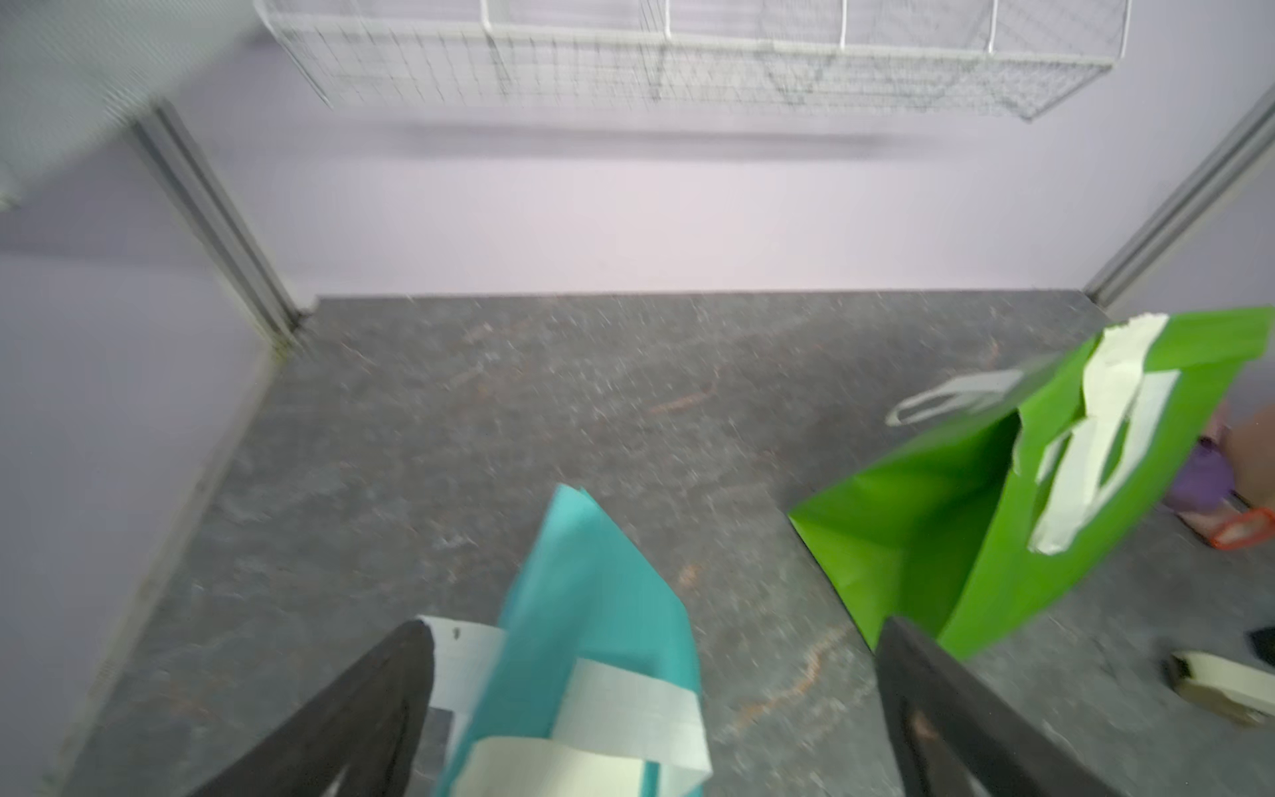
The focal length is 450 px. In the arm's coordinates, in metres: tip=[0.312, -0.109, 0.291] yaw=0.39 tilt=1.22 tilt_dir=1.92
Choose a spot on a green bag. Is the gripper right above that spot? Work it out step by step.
Green bag: pixel (967, 529)
Where the gripper would land: (606, 775)
Error right in the picture ≈ 0.211 m
Error up in the picture ≈ 0.099 m
Picture right, in the arm's axes = (cos(yaw), sin(yaw)) = (cos(0.39), sin(0.39)) = (0.925, 0.380)
Picture up, in the arm's axes = (-sin(yaw), cos(yaw)) = (-0.380, 0.925)
Move = error right × picture right + error up × picture up = 0.211 × (0.925, 0.380) + 0.099 × (-0.380, 0.925) = (0.158, 0.172) m
New position = tip + move = (0.312, -0.109) + (0.158, 0.172) = (0.470, 0.063) m
Distance to move = √(0.158² + 0.172²) = 0.234 m
Lined up (within 0.02 m)? 0.234 ≥ 0.02, so no
